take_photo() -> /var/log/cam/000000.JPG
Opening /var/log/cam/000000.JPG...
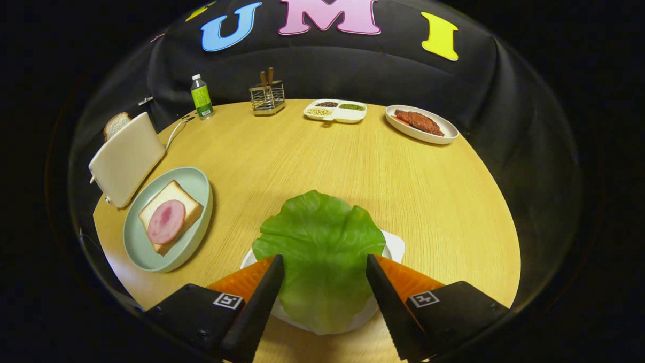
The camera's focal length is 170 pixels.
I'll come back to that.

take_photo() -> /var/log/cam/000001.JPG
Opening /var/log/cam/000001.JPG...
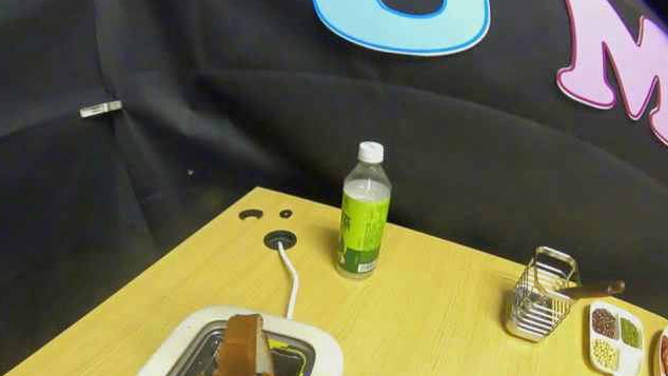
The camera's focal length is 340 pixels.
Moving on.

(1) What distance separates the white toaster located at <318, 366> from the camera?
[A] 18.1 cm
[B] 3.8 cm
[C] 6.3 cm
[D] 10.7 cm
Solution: A
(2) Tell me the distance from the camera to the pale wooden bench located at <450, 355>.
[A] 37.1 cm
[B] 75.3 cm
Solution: A
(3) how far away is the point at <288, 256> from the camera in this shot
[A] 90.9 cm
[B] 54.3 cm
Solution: B
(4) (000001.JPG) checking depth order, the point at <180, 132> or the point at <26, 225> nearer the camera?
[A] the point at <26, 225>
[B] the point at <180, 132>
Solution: A
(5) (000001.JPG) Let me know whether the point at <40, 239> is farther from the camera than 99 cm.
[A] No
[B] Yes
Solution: A
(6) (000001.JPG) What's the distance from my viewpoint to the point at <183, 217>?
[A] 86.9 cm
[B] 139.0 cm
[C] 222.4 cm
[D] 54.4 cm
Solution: A
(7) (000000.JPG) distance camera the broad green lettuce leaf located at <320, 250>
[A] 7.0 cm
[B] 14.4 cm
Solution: B
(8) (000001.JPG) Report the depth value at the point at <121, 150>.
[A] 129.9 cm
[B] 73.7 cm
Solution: B
